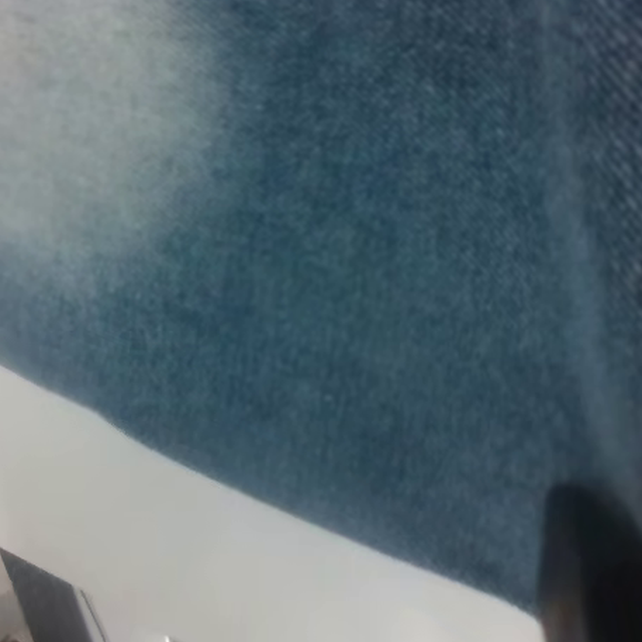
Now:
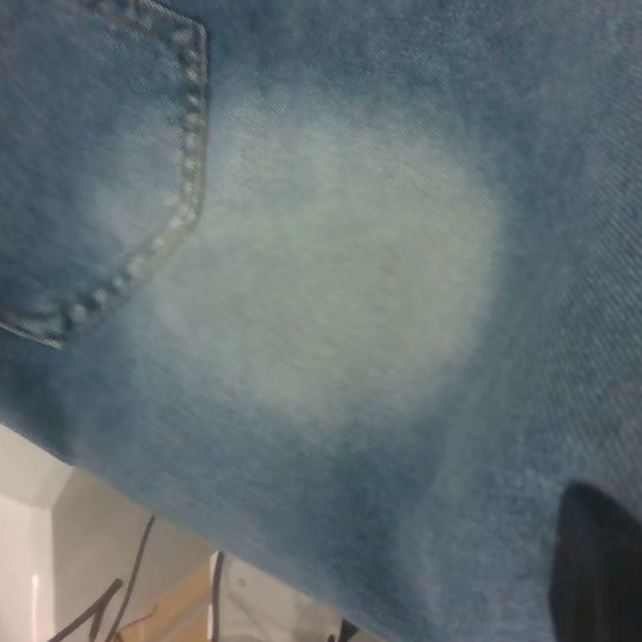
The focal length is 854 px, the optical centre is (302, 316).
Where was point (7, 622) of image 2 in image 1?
out of view
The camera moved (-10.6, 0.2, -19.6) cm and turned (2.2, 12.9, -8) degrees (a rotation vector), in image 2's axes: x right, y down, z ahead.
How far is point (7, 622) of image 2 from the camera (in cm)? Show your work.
Match in image 1: out of view, so can't triangulate
Estimated depth ≈ 117.4 cm
